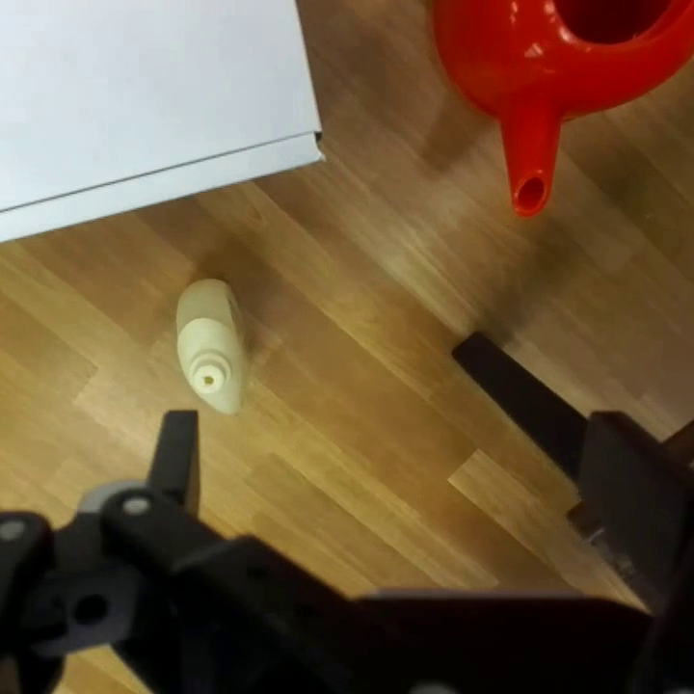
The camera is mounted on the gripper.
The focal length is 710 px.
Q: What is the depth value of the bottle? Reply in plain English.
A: Approximately 305 mm.
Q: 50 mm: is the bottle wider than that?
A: No
